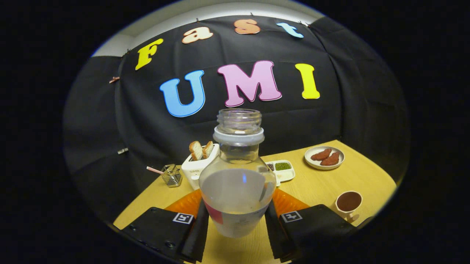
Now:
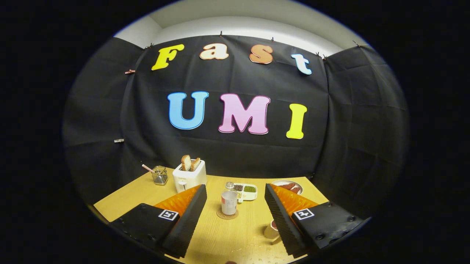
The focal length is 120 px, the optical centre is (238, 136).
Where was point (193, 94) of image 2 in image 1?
[186, 77]
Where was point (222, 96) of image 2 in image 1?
[220, 70]
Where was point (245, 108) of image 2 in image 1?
[249, 76]
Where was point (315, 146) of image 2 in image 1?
[334, 103]
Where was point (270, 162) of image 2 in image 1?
[294, 132]
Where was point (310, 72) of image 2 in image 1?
[301, 35]
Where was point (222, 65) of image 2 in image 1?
[209, 43]
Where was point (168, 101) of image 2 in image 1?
[162, 92]
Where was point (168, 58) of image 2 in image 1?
[149, 54]
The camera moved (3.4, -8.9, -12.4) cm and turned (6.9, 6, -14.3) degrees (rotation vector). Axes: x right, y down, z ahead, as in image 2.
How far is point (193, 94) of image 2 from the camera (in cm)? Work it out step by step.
Match in image 1: (186, 77)
Lens distortion: too large to triangulate
Estimated depth ≈ 75.1 cm
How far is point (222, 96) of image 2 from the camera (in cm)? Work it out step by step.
Match in image 1: (220, 70)
Lens distortion: too large to triangulate
Estimated depth ≈ 76.7 cm
